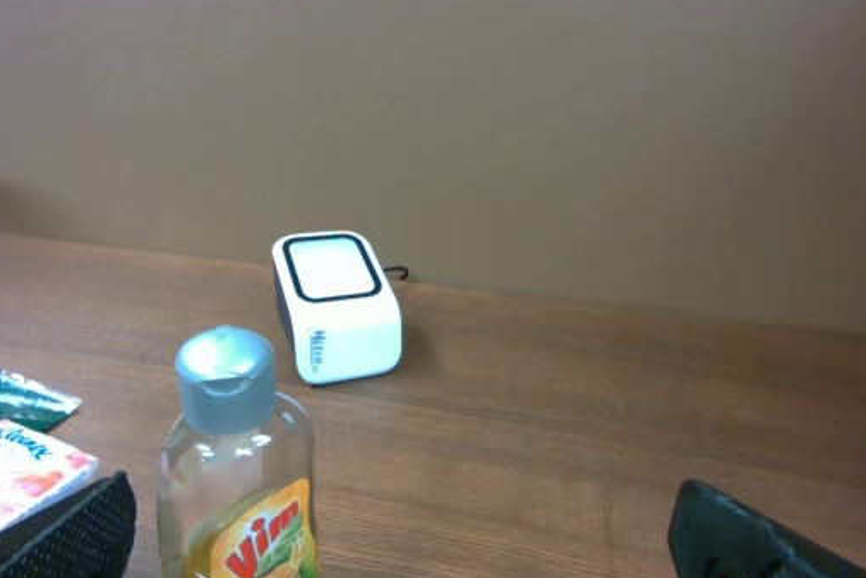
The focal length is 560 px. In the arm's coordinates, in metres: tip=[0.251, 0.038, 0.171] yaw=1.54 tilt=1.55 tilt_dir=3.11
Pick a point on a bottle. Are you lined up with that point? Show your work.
Bottle: pixel (234, 493)
Spot straight below the gripper: below the picture
Gap right in the picture: about -0.054 m
Gap up in the picture: about 0.069 m
Picture right, in the arm's axes = (cos(yaw), sin(yaw)) = (cos(1.54), sin(1.54)) = (0.031, 1.000)
Picture up, in the arm's axes = (-sin(yaw), cos(yaw)) = (-1.000, 0.031)
Move = gap right * picture right + gap up * picture up = -0.054 * (0.031, 1.000) + 0.069 * (-1.000, 0.031) = (-0.071, -0.052) m
Goal = tip + move = (0.251, 0.038) + (-0.071, -0.052) = (0.180, -0.014) m
Length of the move = sqrt((-0.071)^2 + (-0.052)^2) = 0.088 m
Lined up (within 0.02 m)? 0.088 >= 0.02, so no
